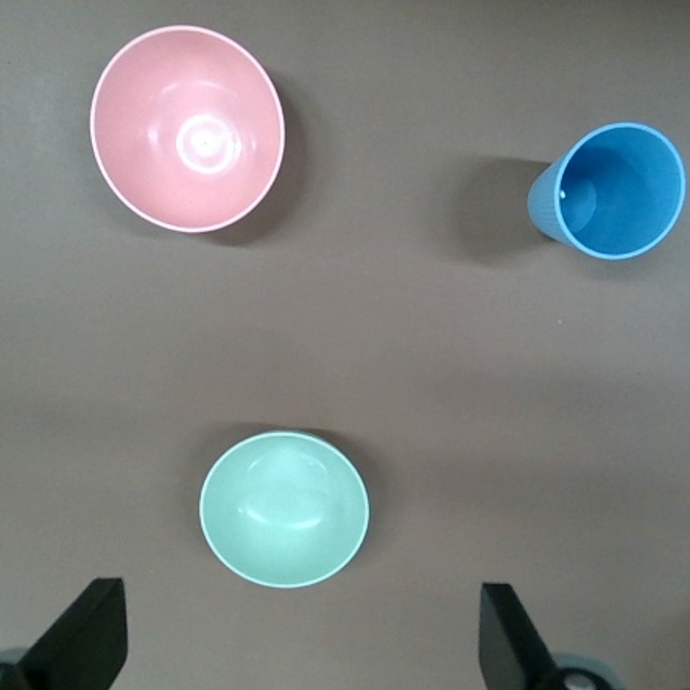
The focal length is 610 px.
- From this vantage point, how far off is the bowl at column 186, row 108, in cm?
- 45.0 centimeters
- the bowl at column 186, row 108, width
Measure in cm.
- 13.5 centimeters
